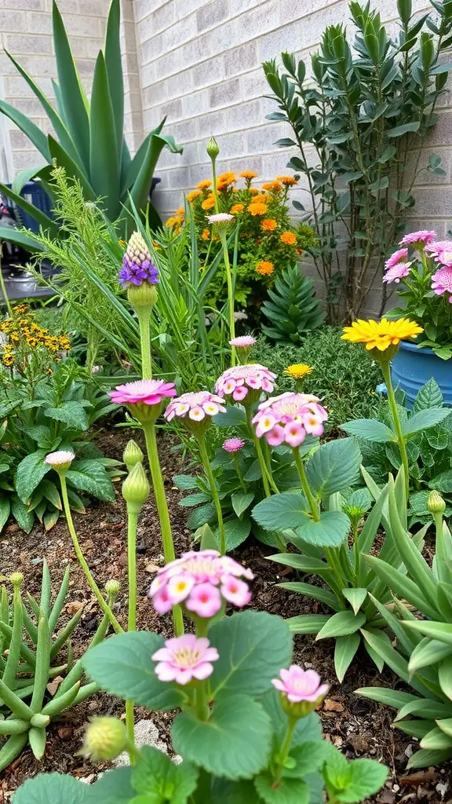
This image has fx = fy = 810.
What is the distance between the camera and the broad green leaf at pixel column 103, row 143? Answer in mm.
2263 millimetres, roughly.
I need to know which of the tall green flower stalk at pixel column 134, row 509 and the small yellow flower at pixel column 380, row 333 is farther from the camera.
The small yellow flower is the farther one.
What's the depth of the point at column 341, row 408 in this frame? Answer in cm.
Its depth is about 141.8 centimetres.
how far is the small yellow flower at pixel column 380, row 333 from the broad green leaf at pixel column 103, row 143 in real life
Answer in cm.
Around 160.7 centimetres.
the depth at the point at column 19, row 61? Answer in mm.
2951 millimetres from the camera.
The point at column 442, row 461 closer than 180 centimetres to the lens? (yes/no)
yes
